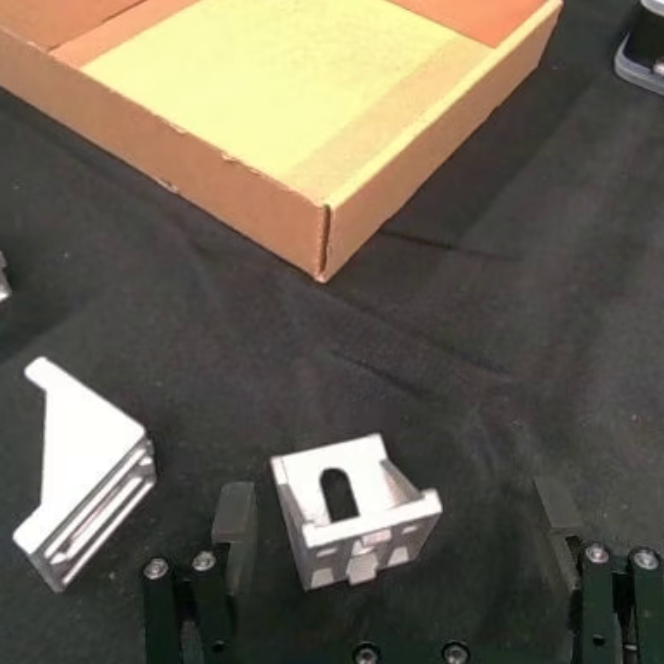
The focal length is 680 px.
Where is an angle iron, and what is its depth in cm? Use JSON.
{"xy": [348, 524], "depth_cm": 16.4}
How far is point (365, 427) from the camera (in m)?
0.225
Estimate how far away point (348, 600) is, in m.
0.191
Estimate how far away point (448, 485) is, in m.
0.215
